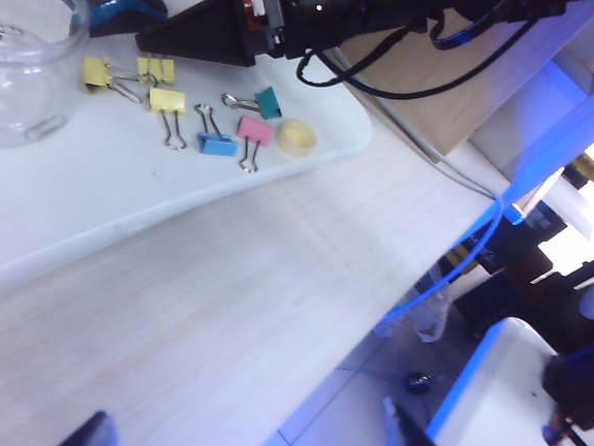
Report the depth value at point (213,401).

approx. 30.1 centimetres

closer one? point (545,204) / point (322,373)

point (322,373)

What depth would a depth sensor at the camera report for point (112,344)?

approx. 29.0 centimetres

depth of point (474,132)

approx. 68.2 centimetres

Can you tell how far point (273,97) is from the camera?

approx. 39.5 centimetres

